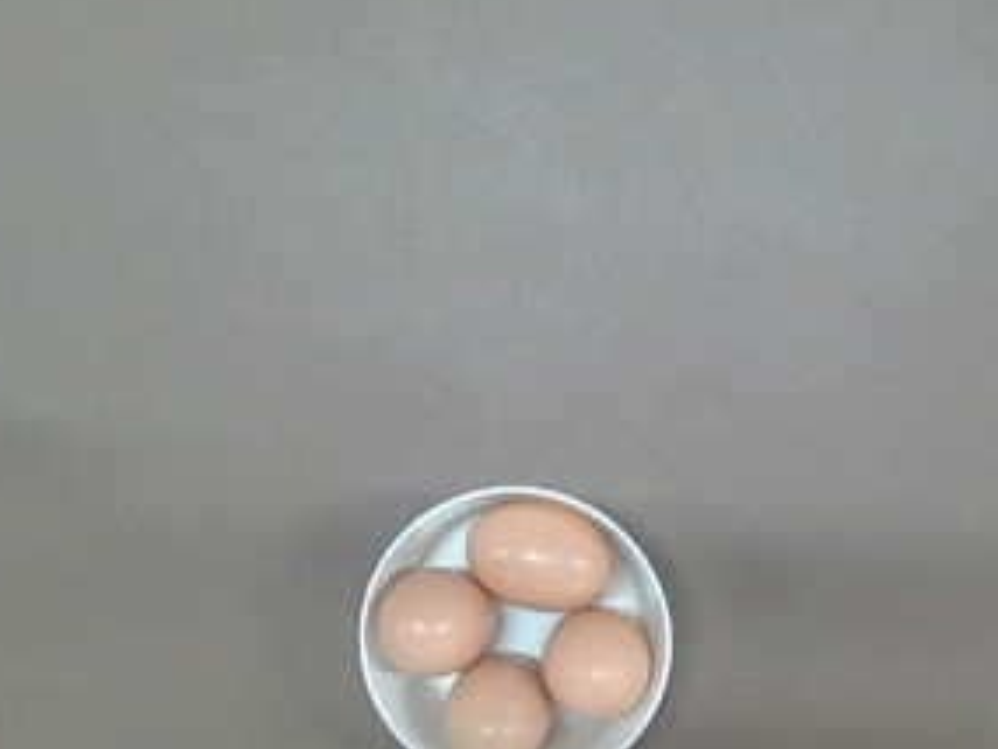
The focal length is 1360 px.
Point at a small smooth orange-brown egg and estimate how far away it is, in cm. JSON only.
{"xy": [600, 652], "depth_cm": 51.6}
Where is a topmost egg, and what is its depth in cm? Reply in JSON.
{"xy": [537, 551], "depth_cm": 51.3}
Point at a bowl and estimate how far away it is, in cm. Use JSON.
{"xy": [586, 743], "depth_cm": 53.1}
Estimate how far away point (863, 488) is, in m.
0.551
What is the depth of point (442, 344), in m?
0.546
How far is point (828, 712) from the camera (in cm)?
56.5
